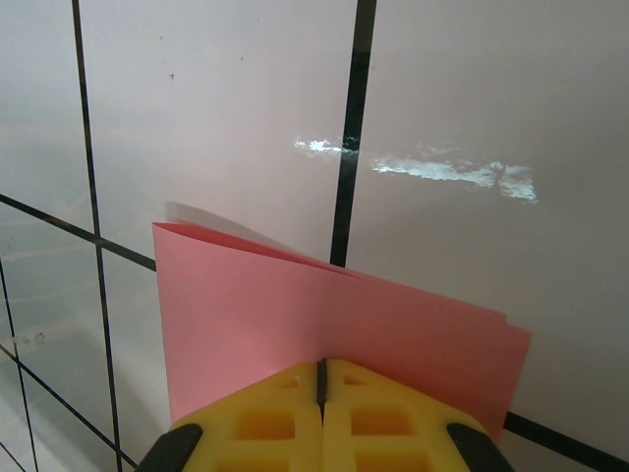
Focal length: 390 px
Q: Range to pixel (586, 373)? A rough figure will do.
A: 6 centimeters.
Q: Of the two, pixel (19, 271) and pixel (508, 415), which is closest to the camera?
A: Pixel (508, 415).
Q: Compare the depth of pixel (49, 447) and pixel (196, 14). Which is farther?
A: Pixel (49, 447).
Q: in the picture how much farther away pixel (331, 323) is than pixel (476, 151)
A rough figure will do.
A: 2 centimeters.
